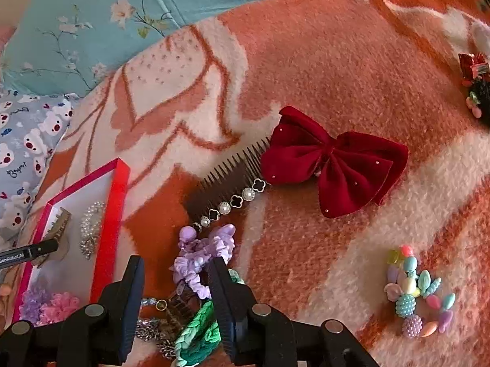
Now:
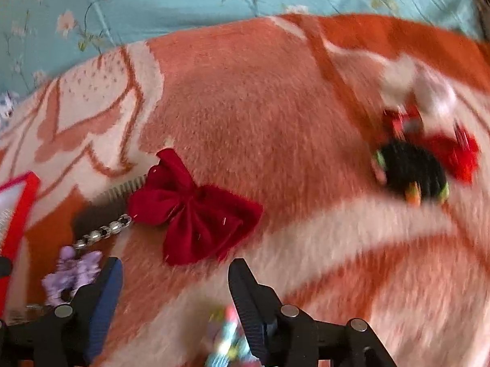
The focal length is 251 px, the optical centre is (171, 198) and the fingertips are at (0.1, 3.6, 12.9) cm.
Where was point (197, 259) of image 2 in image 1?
[357, 208]
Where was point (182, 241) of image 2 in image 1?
[338, 192]
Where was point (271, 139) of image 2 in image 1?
[380, 90]
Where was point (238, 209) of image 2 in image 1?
[385, 152]
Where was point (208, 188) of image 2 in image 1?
[350, 135]
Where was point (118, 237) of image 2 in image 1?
[250, 207]
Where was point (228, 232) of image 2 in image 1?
[384, 174]
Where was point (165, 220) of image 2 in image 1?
[310, 175]
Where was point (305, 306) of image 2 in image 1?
[461, 233]
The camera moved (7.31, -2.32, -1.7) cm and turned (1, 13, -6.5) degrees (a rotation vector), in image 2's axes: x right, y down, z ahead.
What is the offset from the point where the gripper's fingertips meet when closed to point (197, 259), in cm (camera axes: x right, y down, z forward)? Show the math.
Match in image 1: (357, 208)
Lens distortion: too large to triangulate
Estimated depth ~ 17.4 cm
Right of the camera = (x - centre x) * depth / focal length = (197 - 171) * 17.4 / 251 = 1.8 cm
Down from the camera = (y - centre y) * depth / focal length = (259 - 198) * 17.4 / 251 = 4.2 cm
Offset = (right, down, depth) - fingertips = (1.8, 4.2, 17.4) - (0.1, 3.6, 12.9) = (1.7, 0.6, 4.5) cm
Is that point where the fingertips would close? no
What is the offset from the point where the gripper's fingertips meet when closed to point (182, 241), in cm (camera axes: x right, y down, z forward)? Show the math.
Match in image 1: (338, 192)
Lens distortion: too large to triangulate
Estimated depth ~ 18.7 cm
Right of the camera = (x - centre x) * depth / focal length = (182 - 171) * 18.7 / 251 = 0.8 cm
Down from the camera = (y - centre y) * depth / focal length = (241 - 198) * 18.7 / 251 = 3.2 cm
Offset = (right, down, depth) - fingertips = (0.8, 3.2, 18.7) - (0.1, 3.6, 12.9) = (0.7, -0.4, 5.8) cm
Is that point where the fingertips would close? no
